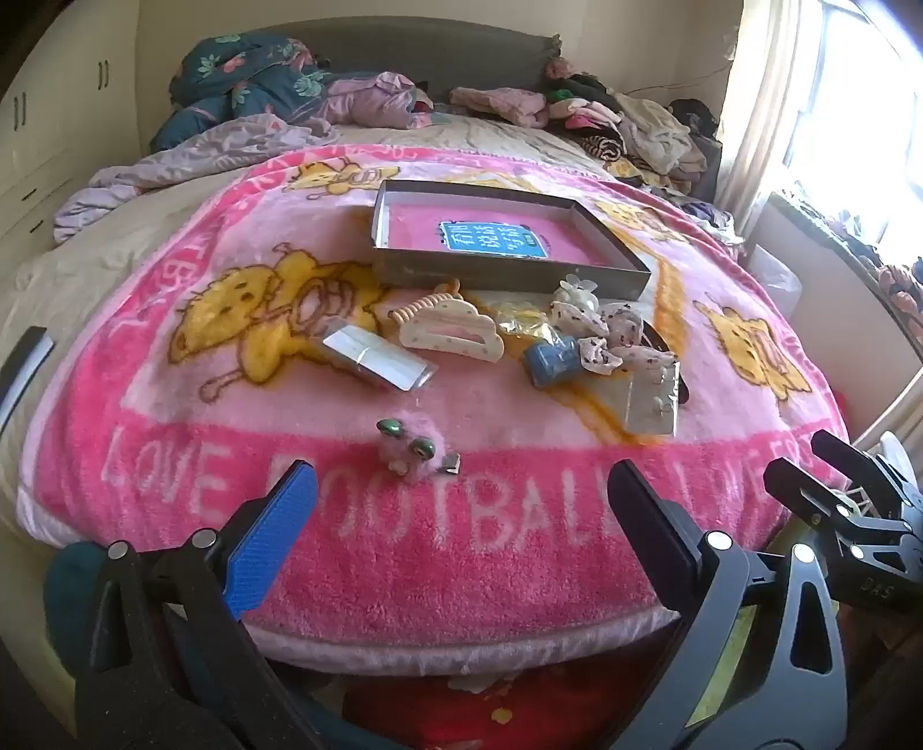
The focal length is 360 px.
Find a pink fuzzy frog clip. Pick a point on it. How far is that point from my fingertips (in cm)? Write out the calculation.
Where the fingertips would meet: at (460, 461), depth ≈ 13.1 cm
Pink fuzzy frog clip: at (411, 446), depth ≈ 18.9 cm
Ahead = object depth − fingertip depth = 18.9 − 13.1 = 5.8 cm
Right of the fingertips ≈ -2.7 cm
Down from the fingertips ≈ 0.8 cm
Distance = √(ahead² + right² + down²) = √(5.8² + (-2.7)² + 0.8²) = 6.4 cm
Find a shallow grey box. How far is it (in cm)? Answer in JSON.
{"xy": [623, 277], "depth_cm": 34.8}
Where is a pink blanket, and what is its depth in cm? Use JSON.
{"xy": [197, 383], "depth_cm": 21.5}
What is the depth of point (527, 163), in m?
0.775
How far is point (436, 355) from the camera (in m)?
0.270
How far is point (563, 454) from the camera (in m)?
0.229
